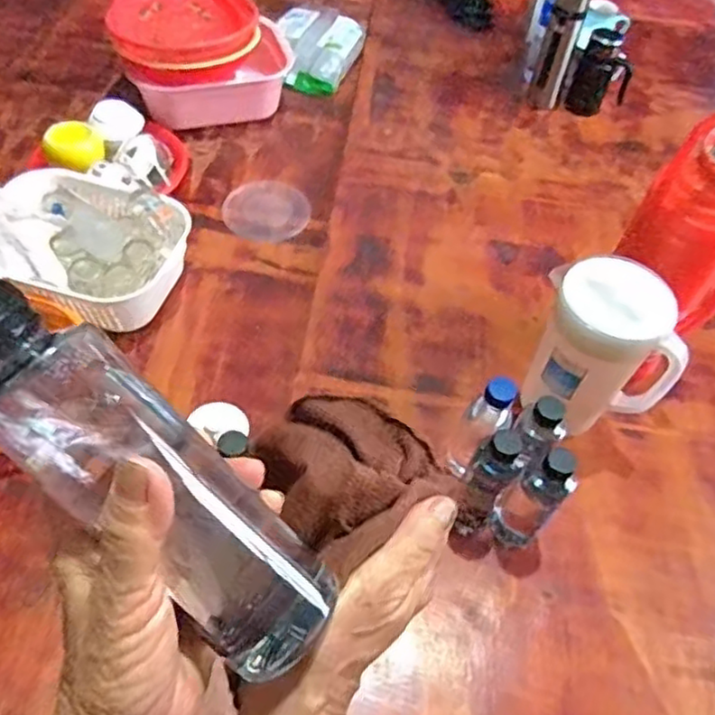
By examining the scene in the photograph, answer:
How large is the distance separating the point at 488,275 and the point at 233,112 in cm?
58.4

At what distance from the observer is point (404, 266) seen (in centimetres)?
106.9

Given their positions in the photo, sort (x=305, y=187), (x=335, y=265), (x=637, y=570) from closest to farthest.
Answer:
(x=637, y=570)
(x=335, y=265)
(x=305, y=187)

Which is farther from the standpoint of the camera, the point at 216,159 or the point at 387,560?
the point at 216,159

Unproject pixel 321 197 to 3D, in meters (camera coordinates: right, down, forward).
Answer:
(-0.061, -0.276, 1.164)

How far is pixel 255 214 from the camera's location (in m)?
1.149

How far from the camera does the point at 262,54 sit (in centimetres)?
123.6

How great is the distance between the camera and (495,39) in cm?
157.0

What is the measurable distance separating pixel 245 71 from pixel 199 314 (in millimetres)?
513

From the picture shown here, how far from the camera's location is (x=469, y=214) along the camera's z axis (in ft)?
3.819

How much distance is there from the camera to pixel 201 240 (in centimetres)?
110.1

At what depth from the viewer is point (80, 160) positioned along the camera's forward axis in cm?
111.9

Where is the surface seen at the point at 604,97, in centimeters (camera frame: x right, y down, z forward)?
(50.0, -52.6, 137.0)

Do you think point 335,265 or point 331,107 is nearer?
point 335,265

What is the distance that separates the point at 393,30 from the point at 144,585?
5.042 feet

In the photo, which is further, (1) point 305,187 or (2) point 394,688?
(1) point 305,187

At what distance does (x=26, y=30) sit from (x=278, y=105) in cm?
59.6

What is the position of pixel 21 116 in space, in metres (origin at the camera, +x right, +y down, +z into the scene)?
(-0.623, -0.447, 1.251)

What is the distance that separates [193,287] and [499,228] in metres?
0.516

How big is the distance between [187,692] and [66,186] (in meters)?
0.912

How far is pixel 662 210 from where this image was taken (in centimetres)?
78.7

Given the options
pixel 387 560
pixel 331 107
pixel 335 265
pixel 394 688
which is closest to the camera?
pixel 387 560

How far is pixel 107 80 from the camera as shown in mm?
1352
